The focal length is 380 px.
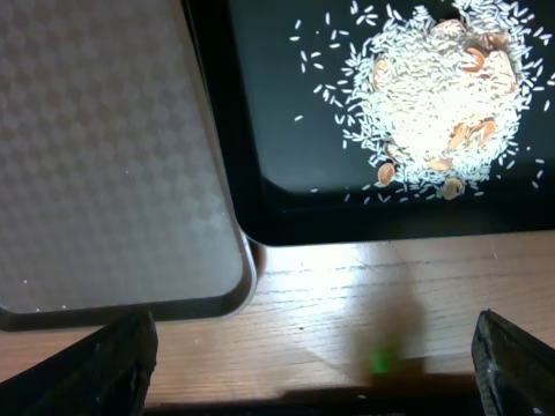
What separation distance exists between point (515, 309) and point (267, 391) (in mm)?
233

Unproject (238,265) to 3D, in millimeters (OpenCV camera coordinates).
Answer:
(-31, 47, 312)

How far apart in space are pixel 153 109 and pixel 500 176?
244mm

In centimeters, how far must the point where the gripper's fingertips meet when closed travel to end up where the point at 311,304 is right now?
22.4

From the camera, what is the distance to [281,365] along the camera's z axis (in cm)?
34.6

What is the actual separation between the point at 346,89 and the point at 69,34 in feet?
0.635

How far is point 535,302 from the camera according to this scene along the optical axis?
270mm

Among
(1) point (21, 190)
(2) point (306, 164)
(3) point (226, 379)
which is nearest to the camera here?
(2) point (306, 164)

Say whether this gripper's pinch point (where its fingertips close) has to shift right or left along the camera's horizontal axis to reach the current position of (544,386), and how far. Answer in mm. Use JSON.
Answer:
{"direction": "right", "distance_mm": 42}

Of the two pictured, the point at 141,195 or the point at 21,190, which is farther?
the point at 21,190

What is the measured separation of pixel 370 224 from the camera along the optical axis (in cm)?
25.2

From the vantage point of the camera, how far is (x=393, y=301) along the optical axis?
11.60 inches

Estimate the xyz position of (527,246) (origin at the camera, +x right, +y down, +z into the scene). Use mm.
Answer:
(181, 28, 255)

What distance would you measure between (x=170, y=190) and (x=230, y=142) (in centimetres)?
7.5

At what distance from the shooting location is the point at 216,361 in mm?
360

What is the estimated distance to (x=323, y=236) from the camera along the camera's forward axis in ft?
0.827

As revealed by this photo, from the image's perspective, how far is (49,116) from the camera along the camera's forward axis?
296 mm

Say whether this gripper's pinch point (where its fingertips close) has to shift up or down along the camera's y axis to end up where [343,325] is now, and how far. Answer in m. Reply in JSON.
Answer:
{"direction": "down", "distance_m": 0.065}

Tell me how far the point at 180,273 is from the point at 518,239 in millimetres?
267

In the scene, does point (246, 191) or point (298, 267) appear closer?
point (246, 191)

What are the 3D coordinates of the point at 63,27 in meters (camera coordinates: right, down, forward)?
(-0.146, -0.124, 0.267)

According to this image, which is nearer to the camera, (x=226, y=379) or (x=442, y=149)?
(x=442, y=149)

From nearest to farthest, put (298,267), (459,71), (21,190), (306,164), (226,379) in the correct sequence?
(459,71)
(306,164)
(298,267)
(21,190)
(226,379)

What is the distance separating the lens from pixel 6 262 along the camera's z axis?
0.363 m

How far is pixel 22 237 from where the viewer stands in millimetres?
348

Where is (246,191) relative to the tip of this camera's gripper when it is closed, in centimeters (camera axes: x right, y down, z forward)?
(-2.9, -4.6, 17.1)

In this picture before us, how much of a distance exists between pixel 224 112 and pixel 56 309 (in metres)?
0.269
